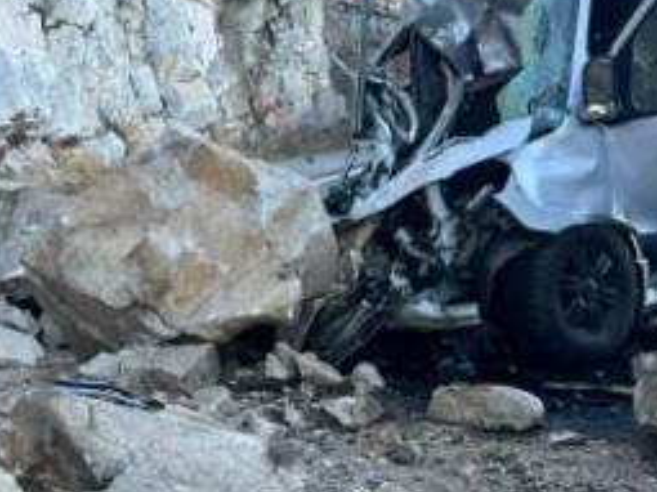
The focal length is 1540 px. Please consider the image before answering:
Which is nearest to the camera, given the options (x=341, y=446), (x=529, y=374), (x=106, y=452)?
(x=106, y=452)

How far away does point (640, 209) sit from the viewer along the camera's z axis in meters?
6.26

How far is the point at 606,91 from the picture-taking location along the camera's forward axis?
6155 mm

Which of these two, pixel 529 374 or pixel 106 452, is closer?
pixel 106 452

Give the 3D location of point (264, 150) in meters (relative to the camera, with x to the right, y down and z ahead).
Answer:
(-0.26, -0.39, 6.30)

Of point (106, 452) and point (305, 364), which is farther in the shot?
point (305, 364)

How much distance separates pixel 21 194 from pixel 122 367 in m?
1.56

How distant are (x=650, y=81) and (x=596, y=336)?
1.04 m

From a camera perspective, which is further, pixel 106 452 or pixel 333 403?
pixel 333 403

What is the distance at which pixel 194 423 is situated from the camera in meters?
4.19

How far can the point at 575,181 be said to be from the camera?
20.3 feet

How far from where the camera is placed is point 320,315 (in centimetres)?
616

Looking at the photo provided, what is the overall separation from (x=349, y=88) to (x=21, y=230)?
1.65m

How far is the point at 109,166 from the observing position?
18.7 feet

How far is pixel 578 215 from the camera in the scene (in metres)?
6.17

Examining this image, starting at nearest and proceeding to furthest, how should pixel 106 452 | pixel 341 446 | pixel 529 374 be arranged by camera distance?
pixel 106 452 < pixel 341 446 < pixel 529 374

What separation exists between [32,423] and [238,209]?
2.08 meters

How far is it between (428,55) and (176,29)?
5.46ft

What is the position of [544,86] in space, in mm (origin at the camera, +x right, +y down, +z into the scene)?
(881, -650, 6339)

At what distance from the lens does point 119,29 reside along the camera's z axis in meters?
5.53

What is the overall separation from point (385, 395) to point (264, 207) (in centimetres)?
87

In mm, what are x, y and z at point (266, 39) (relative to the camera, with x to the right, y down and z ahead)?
(-269, -893, 6691)

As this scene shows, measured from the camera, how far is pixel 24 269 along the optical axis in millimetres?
6182
